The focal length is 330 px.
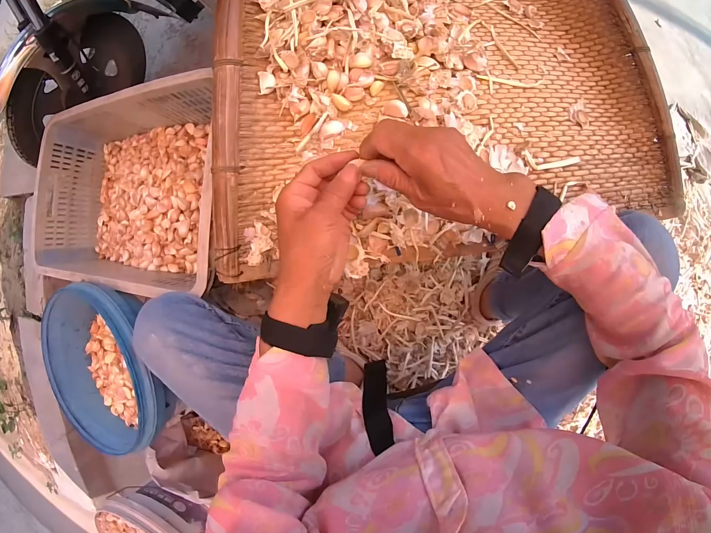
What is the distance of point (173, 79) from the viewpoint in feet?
1.358

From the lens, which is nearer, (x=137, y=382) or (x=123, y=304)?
(x=137, y=382)

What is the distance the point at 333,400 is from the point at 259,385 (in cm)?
15.2

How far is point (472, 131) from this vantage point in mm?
354

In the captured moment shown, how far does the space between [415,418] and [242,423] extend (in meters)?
0.187

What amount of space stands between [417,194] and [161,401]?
0.480 meters

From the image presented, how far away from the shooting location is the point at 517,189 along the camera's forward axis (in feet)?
0.764

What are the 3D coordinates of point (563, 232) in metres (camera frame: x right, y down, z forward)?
(0.162, -0.026, 0.216)

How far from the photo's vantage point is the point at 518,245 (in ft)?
0.766

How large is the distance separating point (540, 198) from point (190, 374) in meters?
0.418

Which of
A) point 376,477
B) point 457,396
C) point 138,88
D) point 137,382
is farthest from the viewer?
point 138,88

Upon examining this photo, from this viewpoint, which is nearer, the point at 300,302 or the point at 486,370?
the point at 300,302

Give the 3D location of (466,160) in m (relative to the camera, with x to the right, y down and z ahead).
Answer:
(0.087, -0.082, 0.235)

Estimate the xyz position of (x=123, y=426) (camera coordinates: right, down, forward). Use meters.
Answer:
(-0.491, 0.343, 0.502)

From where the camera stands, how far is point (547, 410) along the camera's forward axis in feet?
0.966

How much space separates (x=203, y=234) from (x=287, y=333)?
24.1 cm

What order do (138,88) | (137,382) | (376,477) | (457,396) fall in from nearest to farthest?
(376,477)
(457,396)
(137,382)
(138,88)

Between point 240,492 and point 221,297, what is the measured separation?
0.574 meters

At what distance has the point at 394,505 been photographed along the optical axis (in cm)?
19.8

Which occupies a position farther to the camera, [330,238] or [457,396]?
[457,396]

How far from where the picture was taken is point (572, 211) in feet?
0.725

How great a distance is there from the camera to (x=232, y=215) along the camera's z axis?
0.362 meters

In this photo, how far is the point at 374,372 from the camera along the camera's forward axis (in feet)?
1.486
